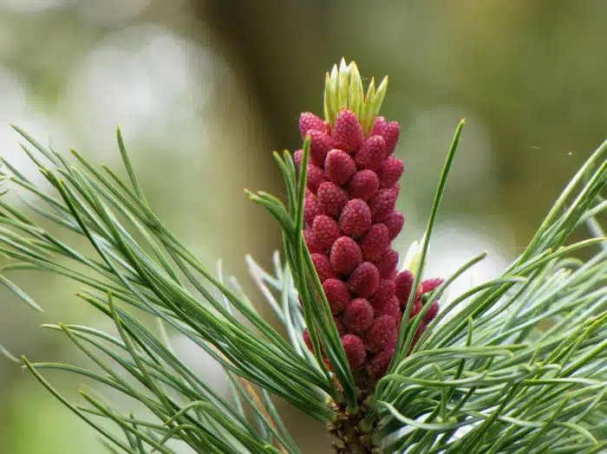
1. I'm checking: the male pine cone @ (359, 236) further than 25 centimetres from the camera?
no
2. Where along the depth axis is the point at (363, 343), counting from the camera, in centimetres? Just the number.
19.3
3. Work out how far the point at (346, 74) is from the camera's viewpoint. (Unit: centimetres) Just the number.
19.3
